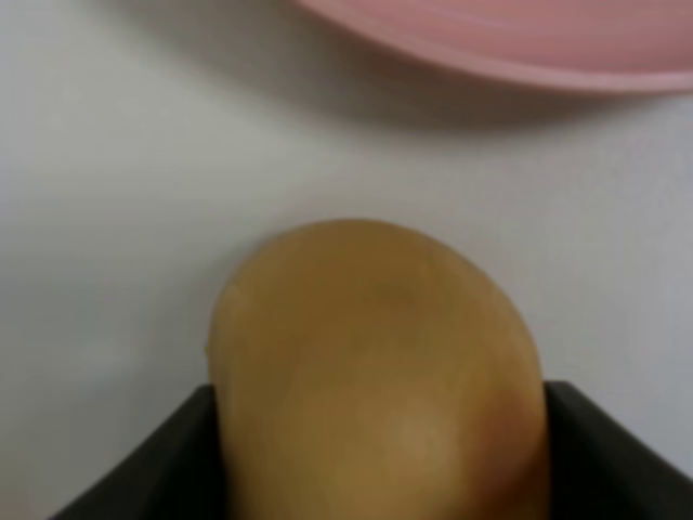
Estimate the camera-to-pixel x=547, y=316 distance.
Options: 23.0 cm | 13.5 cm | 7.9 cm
13.5 cm

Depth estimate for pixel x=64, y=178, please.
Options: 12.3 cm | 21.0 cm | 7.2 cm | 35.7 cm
12.3 cm

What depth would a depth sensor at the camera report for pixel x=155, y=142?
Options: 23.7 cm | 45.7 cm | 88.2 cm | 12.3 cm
12.3 cm

